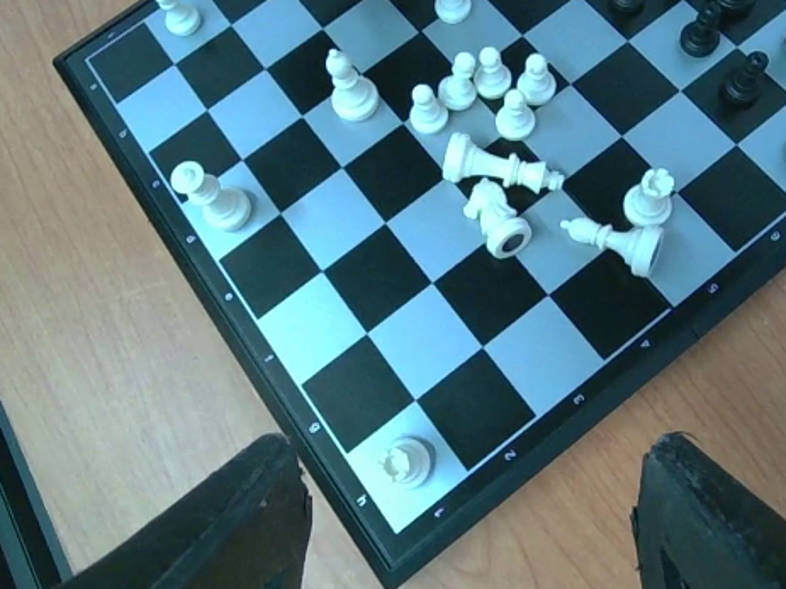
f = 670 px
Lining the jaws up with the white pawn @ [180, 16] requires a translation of 5.2 in to the left and 1.2 in up.
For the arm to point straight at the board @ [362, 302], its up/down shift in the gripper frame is 2.5 in down.
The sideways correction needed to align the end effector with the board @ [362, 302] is 1.7 in to the left.
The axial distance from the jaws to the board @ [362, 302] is 5.9 in.
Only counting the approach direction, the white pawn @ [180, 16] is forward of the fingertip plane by 9.4 in.
